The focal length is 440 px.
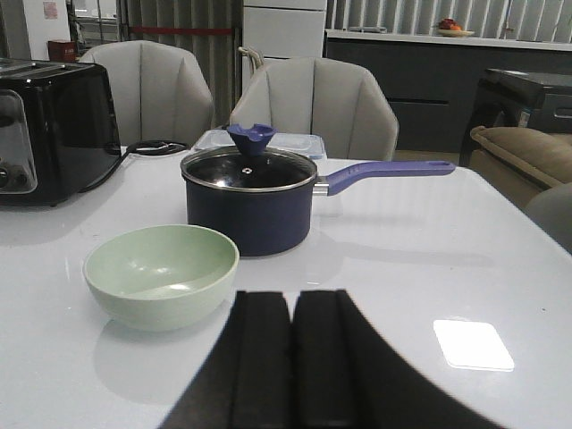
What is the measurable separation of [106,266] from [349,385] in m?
0.392

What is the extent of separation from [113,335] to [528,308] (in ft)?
1.353

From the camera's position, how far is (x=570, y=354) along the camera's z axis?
1.309 ft

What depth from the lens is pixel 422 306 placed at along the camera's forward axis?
456mm

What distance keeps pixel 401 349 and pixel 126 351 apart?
0.239 meters

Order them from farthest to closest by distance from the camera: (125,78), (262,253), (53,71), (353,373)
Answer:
1. (125,78)
2. (53,71)
3. (262,253)
4. (353,373)

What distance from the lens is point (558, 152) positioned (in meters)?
1.304

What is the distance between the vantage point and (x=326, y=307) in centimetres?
10.8

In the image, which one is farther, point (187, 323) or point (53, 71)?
point (53, 71)

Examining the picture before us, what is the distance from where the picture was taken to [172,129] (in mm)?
1546

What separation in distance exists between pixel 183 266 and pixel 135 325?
0.116 meters

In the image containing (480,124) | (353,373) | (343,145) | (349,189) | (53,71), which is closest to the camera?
(353,373)

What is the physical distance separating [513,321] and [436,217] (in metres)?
0.246

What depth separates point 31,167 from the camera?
0.586 metres

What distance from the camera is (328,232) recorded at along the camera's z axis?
0.600 metres

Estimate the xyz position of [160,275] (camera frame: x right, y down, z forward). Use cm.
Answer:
(-13.3, 7.8, 47.9)

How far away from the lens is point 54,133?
589mm

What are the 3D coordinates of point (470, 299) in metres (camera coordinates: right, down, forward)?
(0.199, 0.102, 0.471)

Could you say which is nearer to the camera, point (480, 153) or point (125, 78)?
point (125, 78)

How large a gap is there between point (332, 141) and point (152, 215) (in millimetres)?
829

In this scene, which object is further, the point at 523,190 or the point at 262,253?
the point at 523,190

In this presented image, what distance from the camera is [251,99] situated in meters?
1.262

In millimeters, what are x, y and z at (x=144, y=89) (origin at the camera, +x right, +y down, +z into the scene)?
(-483, -398, 1541)
